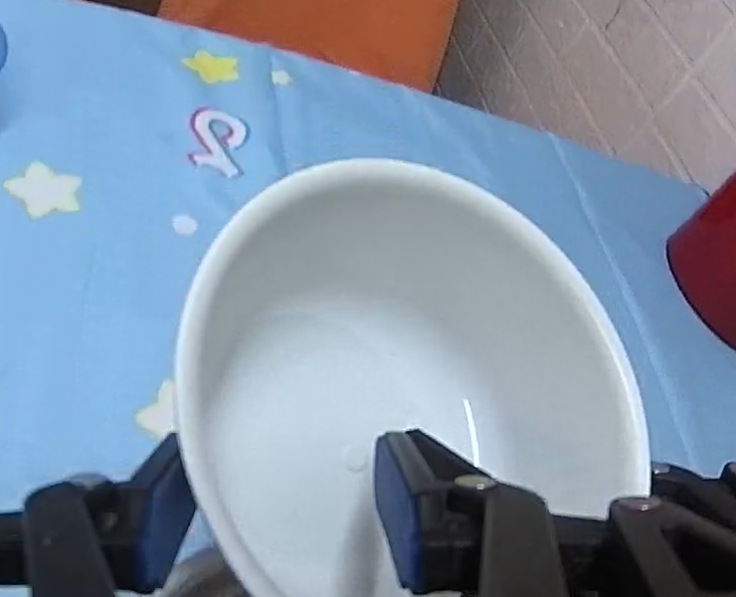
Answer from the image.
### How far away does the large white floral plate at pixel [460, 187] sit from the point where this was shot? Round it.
I don't see a large white floral plate.

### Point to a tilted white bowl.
[413, 344]

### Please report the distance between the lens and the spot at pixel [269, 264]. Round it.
about 15 cm

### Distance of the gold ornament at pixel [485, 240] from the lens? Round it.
I can't find the gold ornament in this picture.

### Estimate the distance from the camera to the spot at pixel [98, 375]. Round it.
about 29 cm

